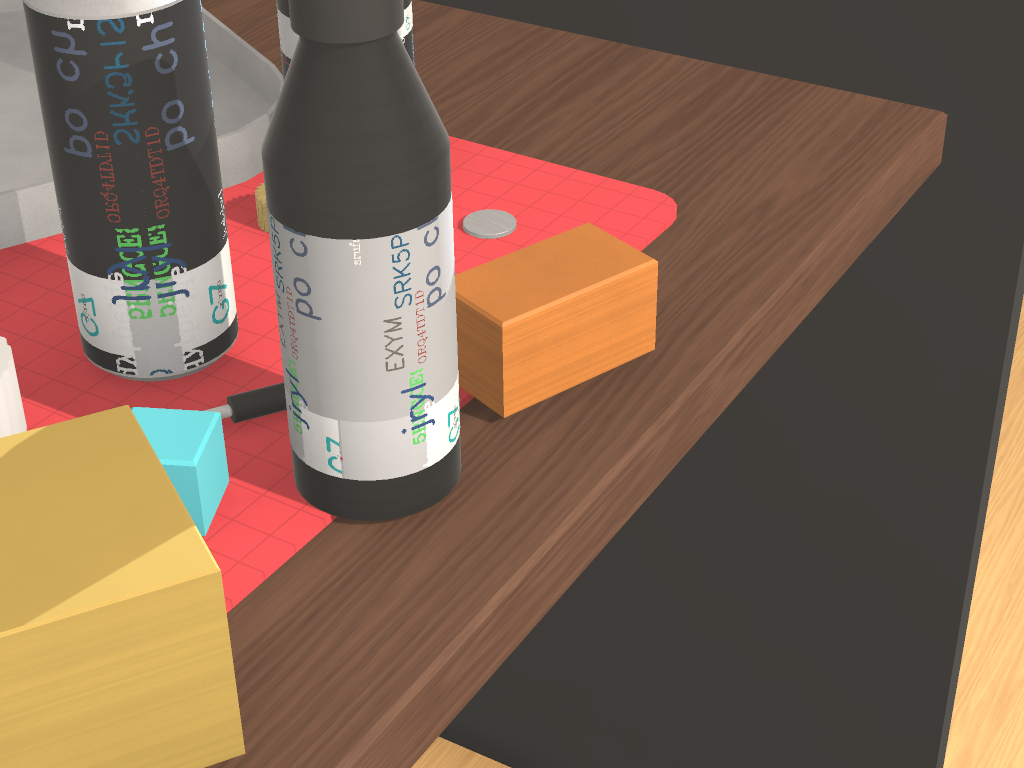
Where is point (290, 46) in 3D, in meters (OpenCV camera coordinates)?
(-0.086, -0.132, 0.686)

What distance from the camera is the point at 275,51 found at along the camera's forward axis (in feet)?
2.73

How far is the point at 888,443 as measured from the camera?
103.9 cm

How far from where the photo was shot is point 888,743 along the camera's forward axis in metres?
1.16

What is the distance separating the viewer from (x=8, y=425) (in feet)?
1.78

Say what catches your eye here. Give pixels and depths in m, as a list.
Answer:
- coin (489, 224): 0.674 m
- bottle (363, 266): 0.475 m

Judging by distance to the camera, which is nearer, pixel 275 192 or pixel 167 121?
pixel 275 192

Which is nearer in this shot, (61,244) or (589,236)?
(589,236)

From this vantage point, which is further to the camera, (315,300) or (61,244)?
(61,244)

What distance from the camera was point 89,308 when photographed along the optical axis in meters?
0.57

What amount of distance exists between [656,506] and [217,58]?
48.0 centimetres

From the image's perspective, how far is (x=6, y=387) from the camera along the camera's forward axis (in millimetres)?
542

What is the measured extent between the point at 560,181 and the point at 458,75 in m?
0.12

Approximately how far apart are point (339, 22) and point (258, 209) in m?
0.23

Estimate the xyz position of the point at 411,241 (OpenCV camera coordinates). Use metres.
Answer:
(-0.027, -0.039, 0.477)

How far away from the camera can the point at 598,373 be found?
1.921 ft

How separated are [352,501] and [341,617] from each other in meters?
0.04

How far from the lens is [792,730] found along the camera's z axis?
3.924 ft
